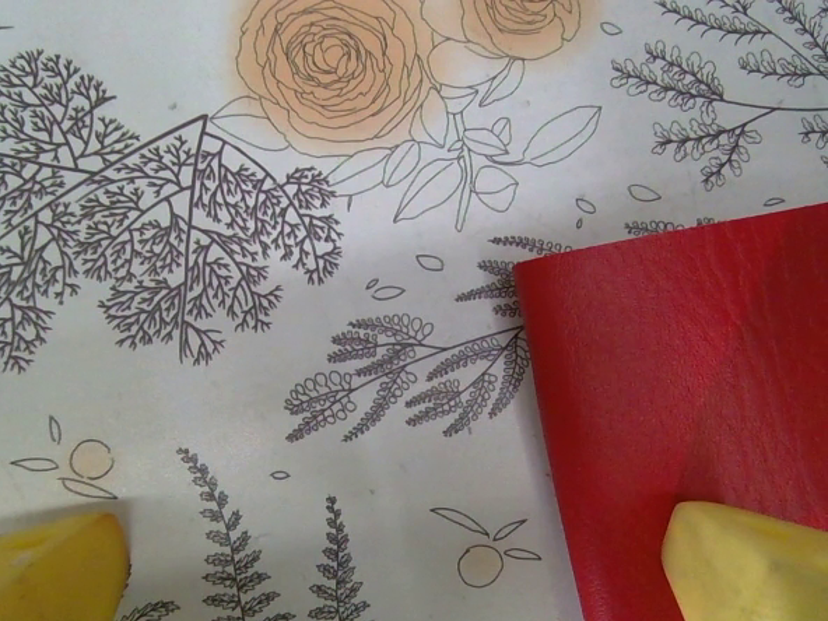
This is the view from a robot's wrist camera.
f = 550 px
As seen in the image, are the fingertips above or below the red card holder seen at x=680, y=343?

Below.

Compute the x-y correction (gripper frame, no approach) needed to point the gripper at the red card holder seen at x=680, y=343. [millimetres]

Right by 50 millimetres; up by 29 millimetres.

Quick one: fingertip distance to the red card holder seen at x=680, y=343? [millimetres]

~60 millimetres.

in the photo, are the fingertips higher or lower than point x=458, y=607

Higher.

